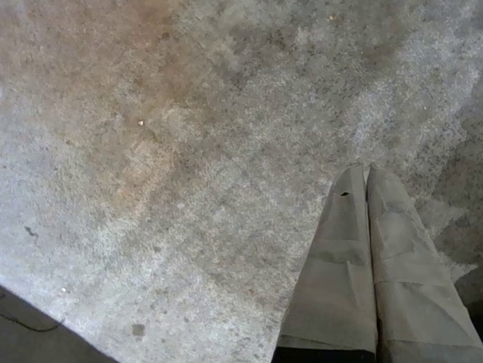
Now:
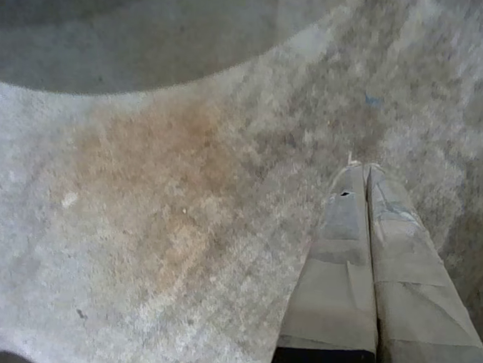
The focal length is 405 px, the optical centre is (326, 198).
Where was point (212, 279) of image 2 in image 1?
[179, 205]
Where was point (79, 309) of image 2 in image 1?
[27, 226]
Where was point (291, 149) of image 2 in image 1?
[278, 52]
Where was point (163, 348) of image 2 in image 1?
[128, 273]
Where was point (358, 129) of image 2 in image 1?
[370, 32]
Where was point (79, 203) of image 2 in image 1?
[6, 103]
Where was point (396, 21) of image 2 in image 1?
out of view
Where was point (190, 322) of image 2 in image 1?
[157, 249]
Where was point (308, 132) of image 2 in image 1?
[302, 30]
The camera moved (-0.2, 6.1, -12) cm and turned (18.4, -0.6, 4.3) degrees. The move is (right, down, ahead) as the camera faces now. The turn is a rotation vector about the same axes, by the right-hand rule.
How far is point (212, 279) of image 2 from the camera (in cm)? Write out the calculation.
Same point in image 1: (179, 205)
Lens distortion: small
Without the rotation = (179, 205) rotated by (-18.4, 0.6, -4.3) degrees = (181, 352)
Parallax in y = 352 − 279 = 73 px
Pixels from centre = 352 − 198 = 154 px
Depth = (focal length × move down − pixels from centre × move ahead) ÷ parallax = (405 × 6.1 − 154 × (-12)) ÷ 73 = (2470.5 − (-1848)) ÷ 73 = 4318.5 ÷ 73 = 59.2 cm
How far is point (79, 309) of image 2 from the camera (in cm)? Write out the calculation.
Same point in image 1: (27, 226)
Lens distortion: small
Without the rotation = (27, 226) rotated by (-18.4, 0.6, -4.3) degrees = (16, 389)
Parallax in y = 389 − 309 = 80 px
Pixels from centre = 389 − 198 = 191 px
Depth = (focal length × move down − pixels from centre × move ahead) ÷ parallax = (405 × 6.1 − 191 × (-12)) ÷ 80 = (2470.5 − (-2292)) ÷ 80 = 4762.5 ÷ 80 = 59.5 cm
